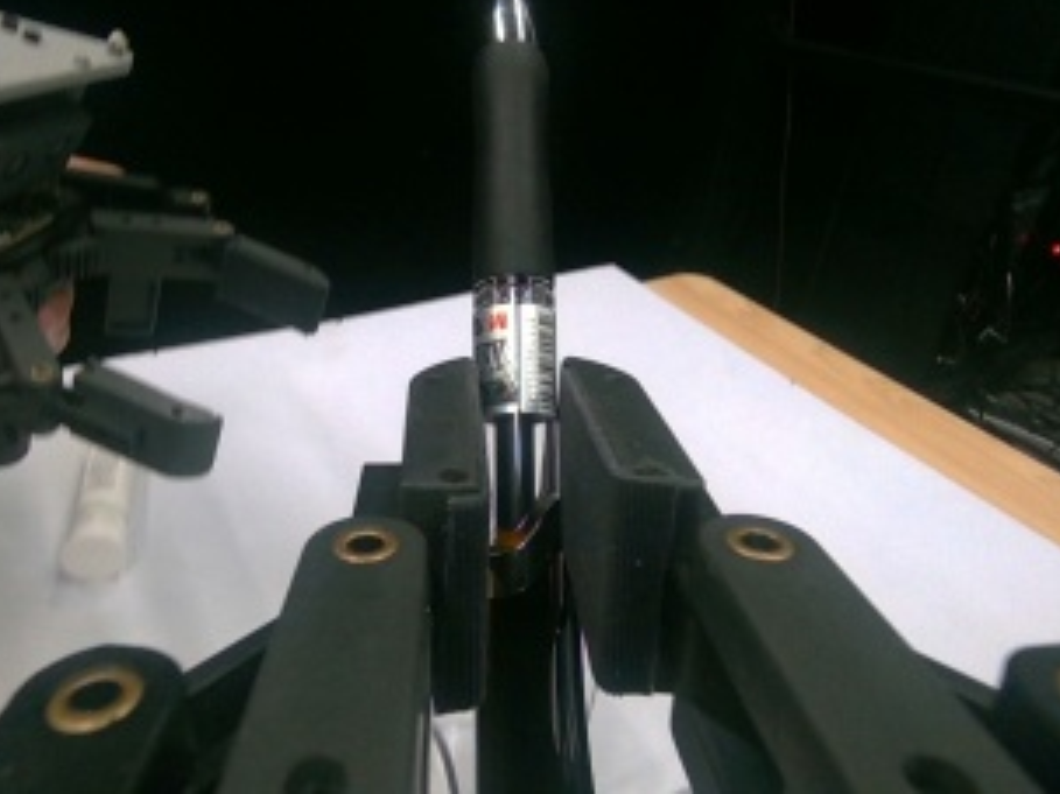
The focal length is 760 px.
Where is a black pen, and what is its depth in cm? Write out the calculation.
Position in the image: (512, 278)
Opposite edges: (477, 258), (550, 258)
Span in pixels = 550 − 477 = 73 px
Real span ≈ 1.0 cm
Distance = focal length × real span / span in pixels = 760 × 1.0 / 73 = 10.4 cm
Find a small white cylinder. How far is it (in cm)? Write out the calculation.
Position in the image: (110, 494)
Opposite edges: (75, 509), (135, 526)
Span in pixels = √((135 − 75)² + (526 − 509)²) = 62 px
Real span ≈ 2.7 cm
Distance = focal length × real span / span in pixels = 760 × 2.7 / 62 = 33.1 cm
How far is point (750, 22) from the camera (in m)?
1.274
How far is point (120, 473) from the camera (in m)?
0.369
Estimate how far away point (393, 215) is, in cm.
102.8
